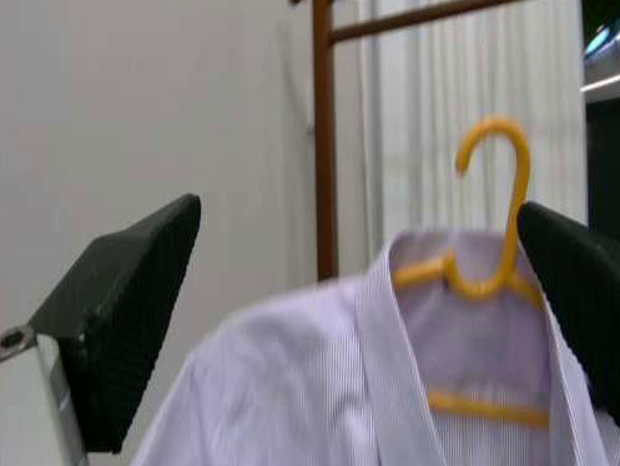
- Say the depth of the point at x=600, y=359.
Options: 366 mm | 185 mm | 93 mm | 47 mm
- 93 mm
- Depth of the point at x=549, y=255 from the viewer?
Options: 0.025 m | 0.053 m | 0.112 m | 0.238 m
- 0.112 m
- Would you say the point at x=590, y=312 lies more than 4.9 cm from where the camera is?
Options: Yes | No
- Yes
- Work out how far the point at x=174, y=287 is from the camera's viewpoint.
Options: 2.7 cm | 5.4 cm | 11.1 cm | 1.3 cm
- 11.1 cm
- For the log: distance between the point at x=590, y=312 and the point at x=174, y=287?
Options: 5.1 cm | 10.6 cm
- 10.6 cm
